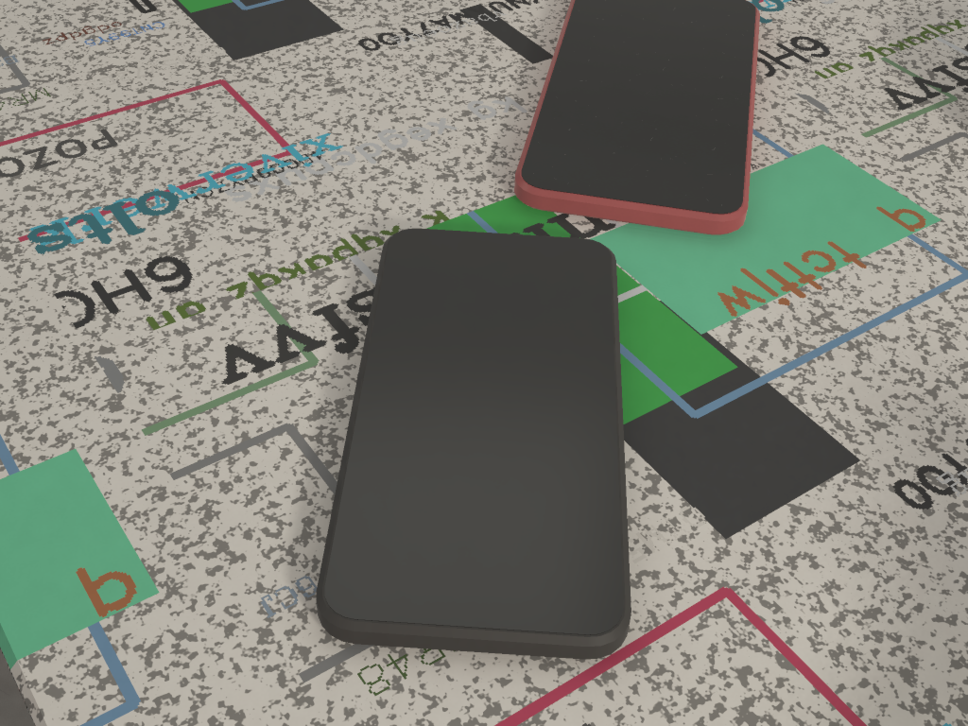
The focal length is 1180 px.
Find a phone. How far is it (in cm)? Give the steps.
Location: (484, 454)
Opposite edges: (347, 433), (624, 451)
Apparent span = √((624 - 347)² + (451 - 433)²) = 278 px
Physical span ≈ 7.1 cm
Depth = focal length × physical span / apparent span = 1180 × 7.1 / 278 = 30.1 cm
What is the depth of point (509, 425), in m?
0.307
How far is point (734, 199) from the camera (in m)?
0.384
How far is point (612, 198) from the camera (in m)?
0.383
